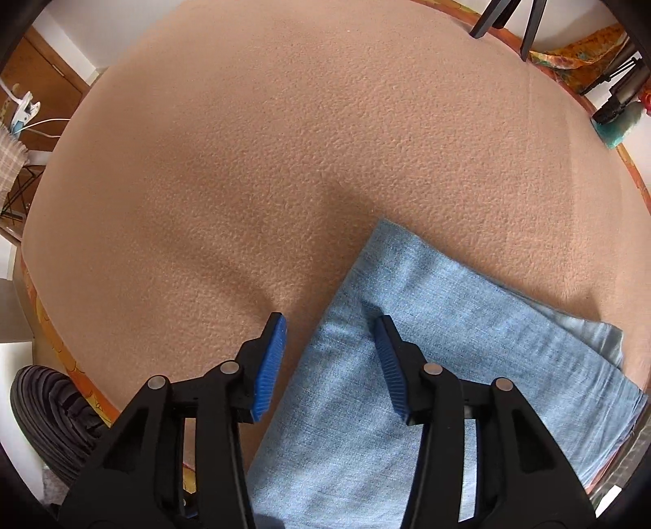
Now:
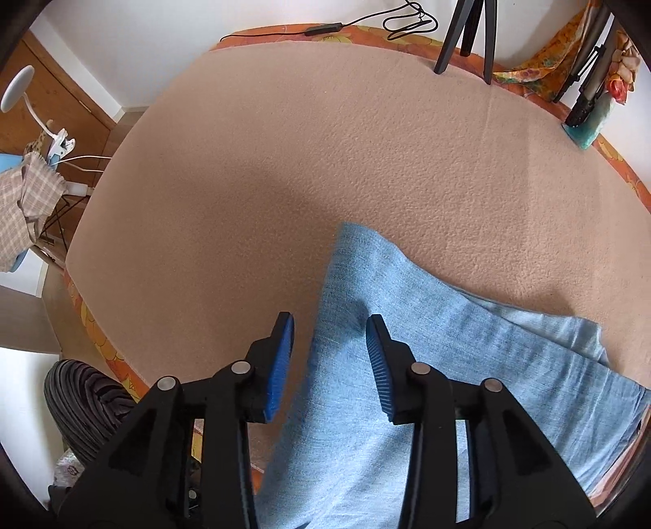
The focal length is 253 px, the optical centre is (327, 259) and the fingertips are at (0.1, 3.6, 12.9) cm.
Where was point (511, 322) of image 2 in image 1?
[565, 329]
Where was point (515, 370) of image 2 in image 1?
[560, 381]
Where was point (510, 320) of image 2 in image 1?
[564, 327]
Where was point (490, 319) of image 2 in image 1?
[547, 326]
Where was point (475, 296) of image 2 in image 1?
[530, 299]
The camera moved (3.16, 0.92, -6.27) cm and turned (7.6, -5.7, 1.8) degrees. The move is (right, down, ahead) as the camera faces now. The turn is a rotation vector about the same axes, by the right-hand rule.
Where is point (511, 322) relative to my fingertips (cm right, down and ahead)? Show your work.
Same point in image 1: (565, 329)
Lens distortion: too large to triangulate
Estimated depth ~ 14.7 cm
Right of the camera ~ 13.7 cm
Down from the camera ~ 4.7 cm
Offset = (right, down, depth) - fingertips = (13.7, 4.7, 14.7) - (0.1, 3.6, 12.9) = (13.6, 1.1, 1.8) cm
Between the fingers? no
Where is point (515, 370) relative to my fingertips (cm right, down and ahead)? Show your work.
Same point in image 1: (560, 381)
Lens distortion: too large to triangulate
Estimated depth ~ 13.7 cm
Right of the camera ~ 14.2 cm
Down from the camera ~ 8.4 cm
Offset = (right, down, depth) - fingertips = (14.2, 8.4, 13.7) - (0.1, 3.6, 12.9) = (14.1, 4.8, 0.8) cm
Between the fingers? no
